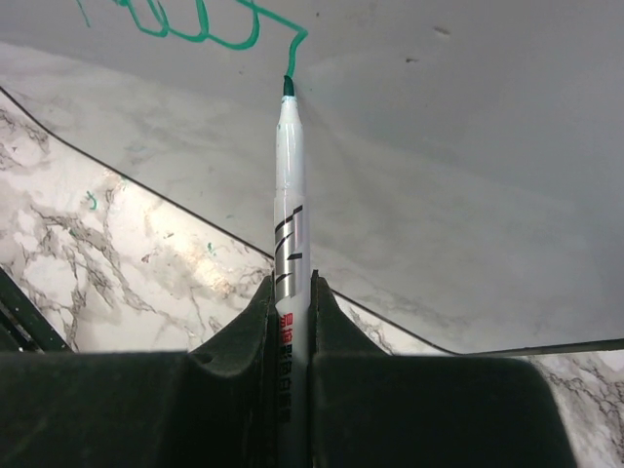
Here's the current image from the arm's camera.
Given point (55, 323) and the white marker located at (290, 195), return the one farther from the camera. Tell me briefly. Farther: point (55, 323)
How far is it from the white marker located at (290, 195) over to point (106, 312) in meters? Tell me briefly. 0.303 metres or so.
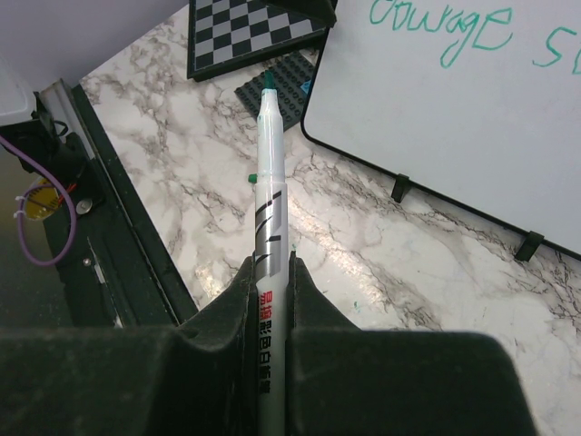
Given point (517, 288) and the marker located at (270, 182), return the one farther from the camera. Tell me briefly. Farther: point (517, 288)
How far is it from point (517, 288) over to the marker located at (270, 182) in meters? Tell me briefly. 0.361 metres or so.
